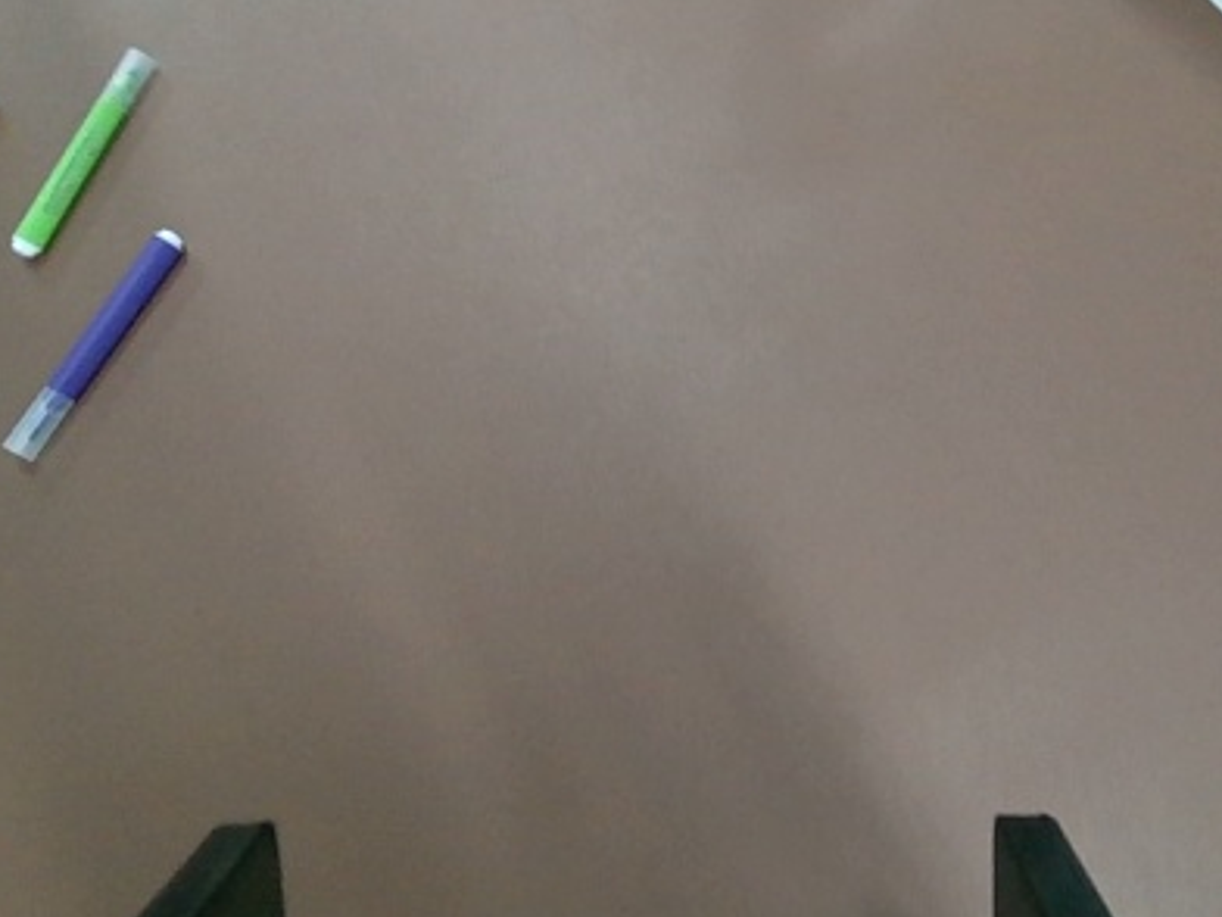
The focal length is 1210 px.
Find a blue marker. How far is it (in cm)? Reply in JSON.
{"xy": [160, 254], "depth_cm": 60.6}
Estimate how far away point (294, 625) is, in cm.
51.8
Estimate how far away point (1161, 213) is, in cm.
51.0
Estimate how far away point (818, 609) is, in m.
0.473
